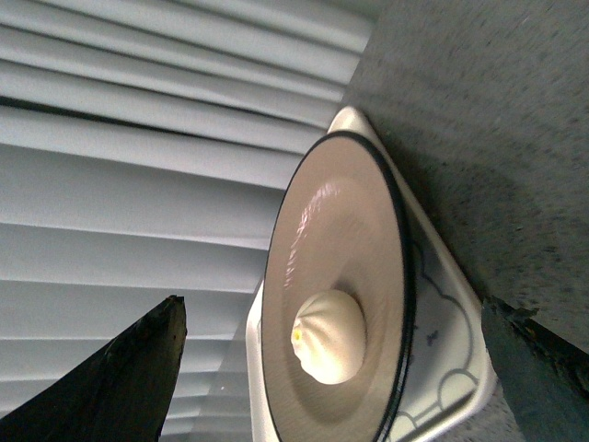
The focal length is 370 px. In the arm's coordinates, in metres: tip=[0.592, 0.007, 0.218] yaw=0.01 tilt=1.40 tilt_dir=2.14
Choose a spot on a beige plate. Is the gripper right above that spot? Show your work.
Beige plate: at (338, 238)
Where the gripper would land: right of the image
Offset right in the image ≈ -0.137 m
Offset up in the image ≈ 0.090 m
Image right, in the arm's axes = (cos(yaw), sin(yaw)) = (cos(0.01), sin(0.01)) = (1.000, 0.010)
Image up, in the arm's axes = (-sin(yaw), cos(yaw)) = (-0.010, 1.000)
Move = offset right × image right + offset up × image up = -0.137 × (1.000, 0.010) + 0.090 × (-0.010, 1.000) = (-0.138, 0.089) m
Goal = tip + move = (0.592, 0.007) + (-0.138, 0.089) = (0.454, 0.096) m
Distance to move = √((-0.138)² + 0.089²) = 0.164 m
Lined up (within 0.02 m)? 0.164 ≥ 0.02, so no
